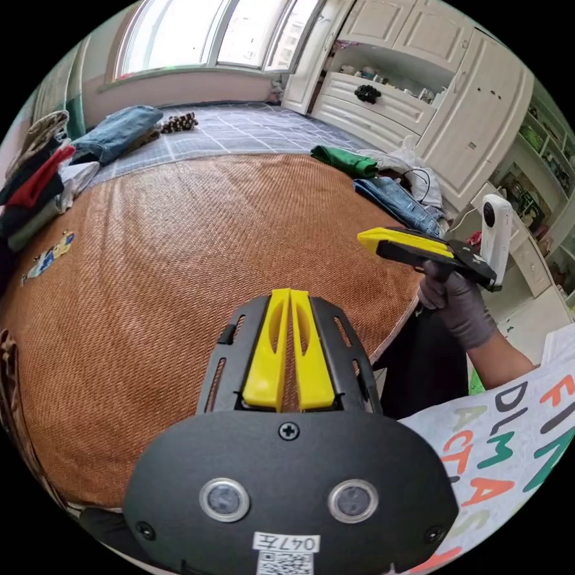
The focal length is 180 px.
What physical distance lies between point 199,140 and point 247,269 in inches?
48.90

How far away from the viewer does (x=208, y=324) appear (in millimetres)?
353

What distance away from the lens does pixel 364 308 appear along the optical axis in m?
0.49

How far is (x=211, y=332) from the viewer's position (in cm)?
34.3

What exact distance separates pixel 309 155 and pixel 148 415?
1625mm

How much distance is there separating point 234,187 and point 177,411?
2.473ft

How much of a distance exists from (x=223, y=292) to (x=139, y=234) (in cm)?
32.9

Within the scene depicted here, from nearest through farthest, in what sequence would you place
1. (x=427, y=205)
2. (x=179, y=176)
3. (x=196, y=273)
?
(x=196, y=273), (x=179, y=176), (x=427, y=205)

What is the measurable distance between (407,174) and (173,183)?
206.0 centimetres

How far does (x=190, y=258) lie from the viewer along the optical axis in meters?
0.42

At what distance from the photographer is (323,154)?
116.2 cm

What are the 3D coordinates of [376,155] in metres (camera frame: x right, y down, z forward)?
(0.859, -1.302, 1.388)

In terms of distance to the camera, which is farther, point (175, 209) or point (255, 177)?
point (255, 177)

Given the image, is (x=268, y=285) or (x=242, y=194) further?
(x=242, y=194)

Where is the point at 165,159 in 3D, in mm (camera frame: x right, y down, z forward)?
(-666, -697, 721)

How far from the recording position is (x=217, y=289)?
40.0cm

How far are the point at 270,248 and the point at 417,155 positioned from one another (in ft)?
8.39

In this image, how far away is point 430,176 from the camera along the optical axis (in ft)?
4.80

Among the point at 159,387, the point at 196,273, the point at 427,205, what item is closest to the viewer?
the point at 159,387

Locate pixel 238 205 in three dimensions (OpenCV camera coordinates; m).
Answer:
(-0.174, -0.287, 0.597)

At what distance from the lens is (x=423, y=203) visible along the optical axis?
148.6cm

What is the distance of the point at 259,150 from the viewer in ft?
3.39

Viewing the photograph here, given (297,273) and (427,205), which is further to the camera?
(427,205)
